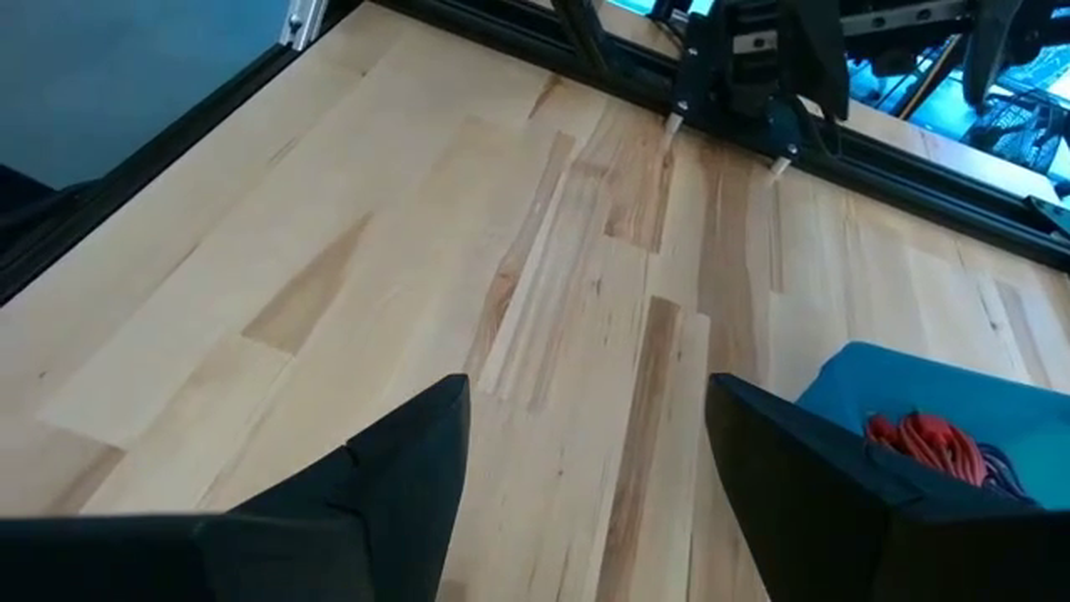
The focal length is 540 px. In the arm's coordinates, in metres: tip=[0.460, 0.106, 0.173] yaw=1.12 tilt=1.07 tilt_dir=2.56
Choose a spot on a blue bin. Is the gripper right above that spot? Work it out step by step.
Blue bin: at (875, 382)
Where the gripper would land: (483, 591)
Gap right in the image ≈ 0.199 m
Gap up in the image ≈ 0.099 m
Image right, in the arm's axes = (cos(yaw), sin(yaw)) = (cos(1.12), sin(1.12)) = (0.436, 0.900)
Image up, in the arm's axes = (-sin(yaw), cos(yaw)) = (-0.900, 0.436)
Move = gap right × image right + gap up × image up = 0.199 × (0.436, 0.900) + 0.099 × (-0.900, 0.436) = (-0.002, 0.222) m
Target = tip + move = (0.460, 0.106) + (-0.002, 0.222) = (0.458, 0.328) m
Length of the move = √((-0.002)² + 0.222²) = 0.222 m
Lined up (within 0.02 m)? 0.222 ≥ 0.02, so no
